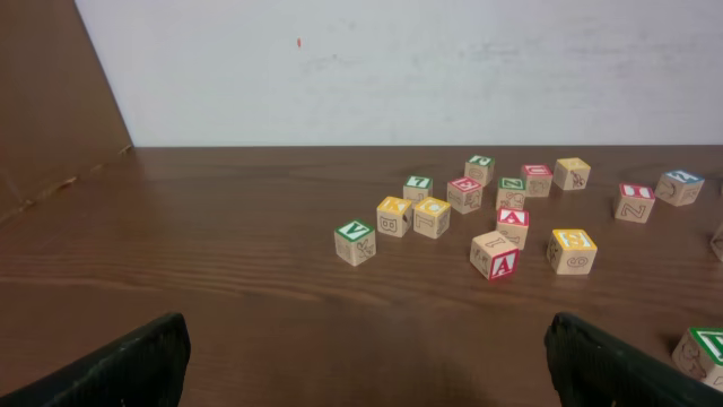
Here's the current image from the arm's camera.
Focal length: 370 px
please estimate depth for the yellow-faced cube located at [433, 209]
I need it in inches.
15.2 in
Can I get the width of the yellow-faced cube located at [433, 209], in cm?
4.0 cm
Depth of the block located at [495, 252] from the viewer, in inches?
12.7 in
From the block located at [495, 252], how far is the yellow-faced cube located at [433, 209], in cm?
8.5 cm
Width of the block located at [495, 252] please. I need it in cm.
4.6 cm
